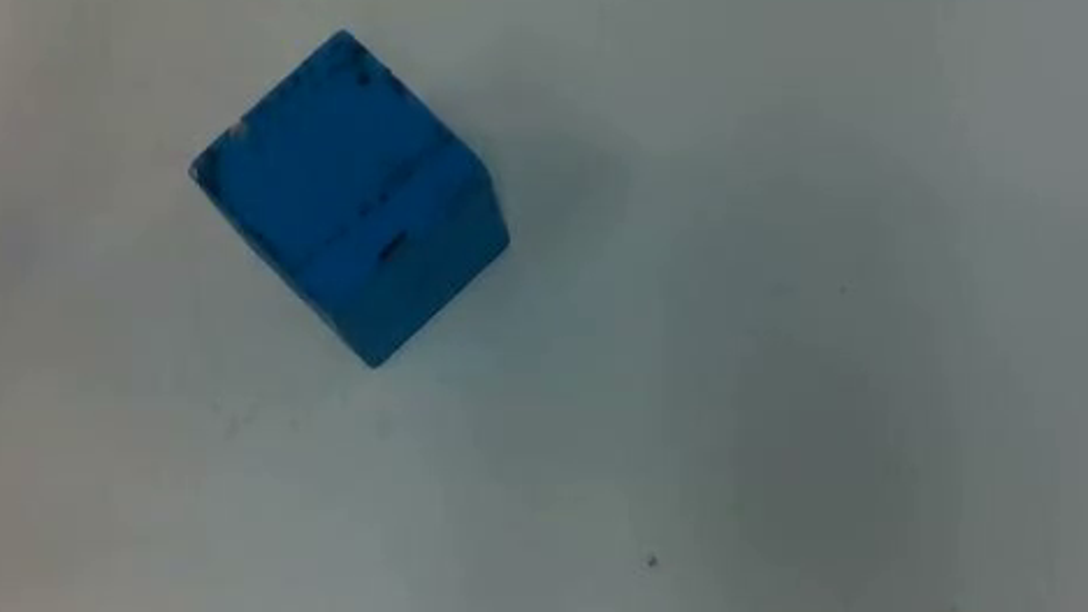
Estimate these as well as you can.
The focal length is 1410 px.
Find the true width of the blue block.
I'd estimate 6.5cm.
